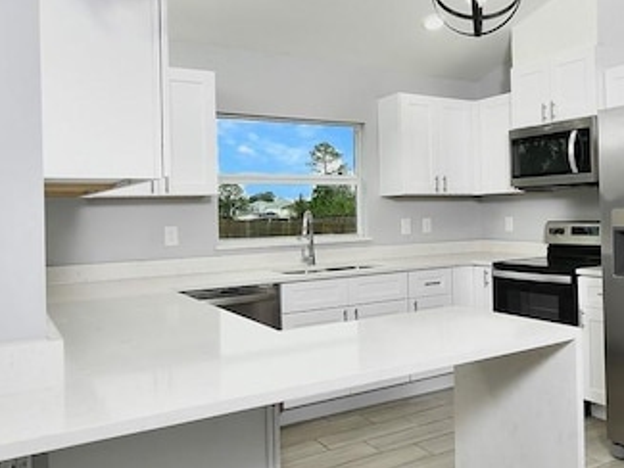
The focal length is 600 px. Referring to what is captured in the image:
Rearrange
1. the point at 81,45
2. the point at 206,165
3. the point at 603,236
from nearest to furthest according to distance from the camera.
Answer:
1. the point at 81,45
2. the point at 603,236
3. the point at 206,165

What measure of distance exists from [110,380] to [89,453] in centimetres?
23

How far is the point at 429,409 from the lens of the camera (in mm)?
3693

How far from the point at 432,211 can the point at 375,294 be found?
48.6 inches

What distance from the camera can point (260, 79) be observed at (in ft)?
13.7

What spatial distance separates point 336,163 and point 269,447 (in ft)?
9.95

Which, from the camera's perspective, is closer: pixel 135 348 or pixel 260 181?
pixel 135 348

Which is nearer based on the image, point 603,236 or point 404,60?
point 603,236

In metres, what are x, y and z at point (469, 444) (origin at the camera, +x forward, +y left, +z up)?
(2.09, -0.56, -0.74)

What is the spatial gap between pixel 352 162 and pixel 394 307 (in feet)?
4.11

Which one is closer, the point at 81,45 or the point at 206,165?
the point at 81,45

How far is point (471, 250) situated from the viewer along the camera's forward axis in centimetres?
495

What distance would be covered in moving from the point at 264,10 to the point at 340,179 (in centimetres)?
137

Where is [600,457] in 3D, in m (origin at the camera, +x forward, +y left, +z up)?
(2.80, -1.40, -1.09)

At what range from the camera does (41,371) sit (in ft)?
4.51

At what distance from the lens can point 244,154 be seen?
4232 mm

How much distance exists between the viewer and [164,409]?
1.17 m

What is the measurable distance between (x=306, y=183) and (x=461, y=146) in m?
1.22

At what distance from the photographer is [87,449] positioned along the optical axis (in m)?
1.51

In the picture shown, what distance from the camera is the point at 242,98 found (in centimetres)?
412

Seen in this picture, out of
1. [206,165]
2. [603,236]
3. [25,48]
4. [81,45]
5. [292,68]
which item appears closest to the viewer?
[25,48]

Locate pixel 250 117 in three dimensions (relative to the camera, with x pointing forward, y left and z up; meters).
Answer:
(4.21, 0.40, 0.81)

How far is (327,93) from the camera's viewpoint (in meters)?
4.39
